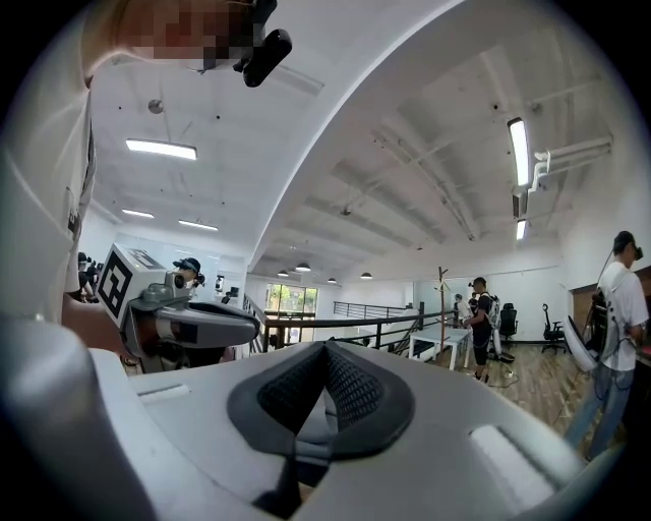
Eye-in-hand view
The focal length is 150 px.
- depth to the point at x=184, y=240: 4.600m.
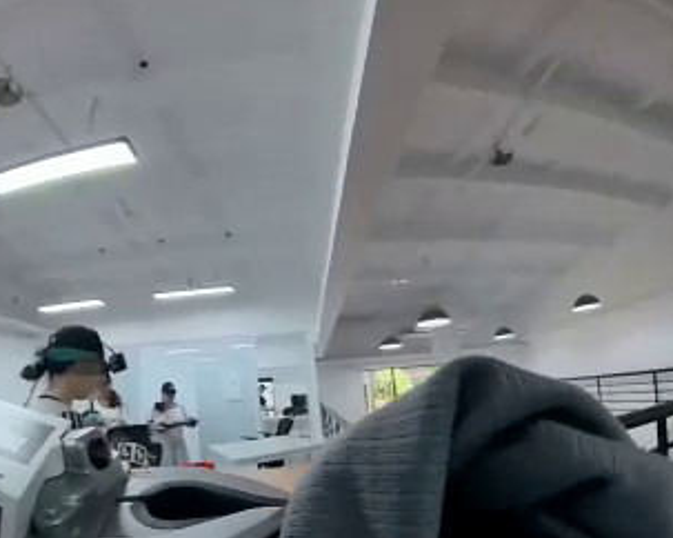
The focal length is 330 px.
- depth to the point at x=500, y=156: 2.594m.
